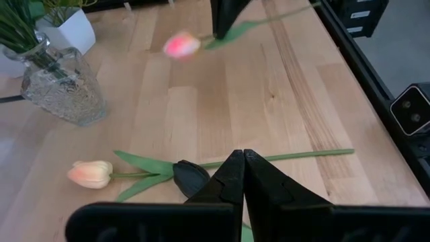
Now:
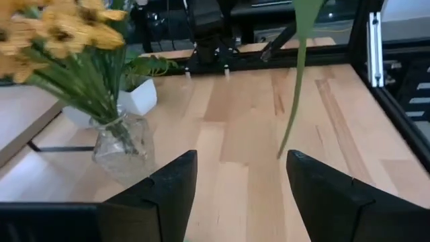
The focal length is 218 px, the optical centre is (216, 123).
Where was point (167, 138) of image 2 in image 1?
[113, 74]
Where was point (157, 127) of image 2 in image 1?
[100, 65]
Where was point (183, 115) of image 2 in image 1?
[127, 49]
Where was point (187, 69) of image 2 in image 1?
[125, 0]
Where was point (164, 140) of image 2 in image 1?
[109, 77]
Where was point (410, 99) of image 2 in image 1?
[351, 14]
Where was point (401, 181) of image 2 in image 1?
[331, 81]
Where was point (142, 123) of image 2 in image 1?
[75, 54]
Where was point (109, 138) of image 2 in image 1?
[36, 70]
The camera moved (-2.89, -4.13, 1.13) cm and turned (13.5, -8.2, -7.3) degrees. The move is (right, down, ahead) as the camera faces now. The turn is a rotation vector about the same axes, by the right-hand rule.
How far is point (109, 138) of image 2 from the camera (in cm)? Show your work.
Same point in image 1: (36, 70)
Lens distortion: small
Without the rotation = (36, 70) rotated by (-13.5, 8.2, 7.3) degrees = (92, 107)
Disparity in y = 107 - 138 = -31 px
Pixels from centre = 107 - 123 = -16 px
Depth = (focal length · move down - pixels from centre · move ahead) / disparity = (218 · (-4.13) - (-16) · 1.13) / (-31) = (-900.34 - (-18.08)) / (-31) = -882.26 / (-31) = 28.5 cm
